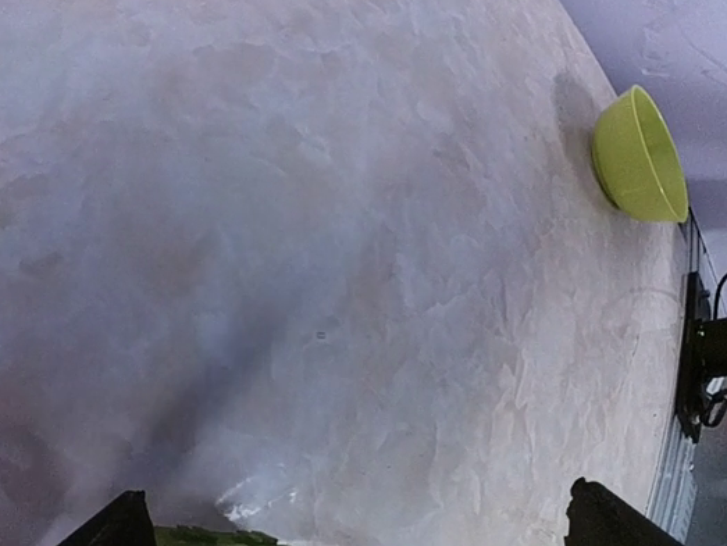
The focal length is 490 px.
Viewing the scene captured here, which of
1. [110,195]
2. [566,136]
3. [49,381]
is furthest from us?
[566,136]

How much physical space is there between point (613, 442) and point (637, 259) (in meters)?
0.164

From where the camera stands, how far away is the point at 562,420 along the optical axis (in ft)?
0.814

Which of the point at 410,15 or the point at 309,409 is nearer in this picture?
the point at 309,409

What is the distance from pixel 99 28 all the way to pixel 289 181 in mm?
86

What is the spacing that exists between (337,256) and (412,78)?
0.352 feet

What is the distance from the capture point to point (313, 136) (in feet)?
0.588

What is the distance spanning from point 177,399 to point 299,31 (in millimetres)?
150

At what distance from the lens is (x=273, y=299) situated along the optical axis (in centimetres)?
15.5

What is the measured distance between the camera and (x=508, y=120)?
275 mm

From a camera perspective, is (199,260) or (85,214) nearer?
(85,214)

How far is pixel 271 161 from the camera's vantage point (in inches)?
6.51

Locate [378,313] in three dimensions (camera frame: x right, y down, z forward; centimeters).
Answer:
(0.6, 1.5, 18.1)

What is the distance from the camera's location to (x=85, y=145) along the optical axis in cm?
12.5

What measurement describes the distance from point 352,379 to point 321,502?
1.71 inches

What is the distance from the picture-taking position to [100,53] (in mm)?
131

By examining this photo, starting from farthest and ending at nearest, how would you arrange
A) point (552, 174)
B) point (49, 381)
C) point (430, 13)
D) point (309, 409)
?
point (552, 174)
point (430, 13)
point (309, 409)
point (49, 381)

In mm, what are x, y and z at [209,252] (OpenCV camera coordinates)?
(-47, -6, 144)

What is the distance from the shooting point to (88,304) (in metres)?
0.118

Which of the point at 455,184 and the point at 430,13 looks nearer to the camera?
the point at 455,184

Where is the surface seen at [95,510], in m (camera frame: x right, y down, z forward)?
(-0.071, 0.063, 0.106)

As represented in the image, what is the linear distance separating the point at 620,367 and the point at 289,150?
272 mm

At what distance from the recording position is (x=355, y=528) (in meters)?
0.155
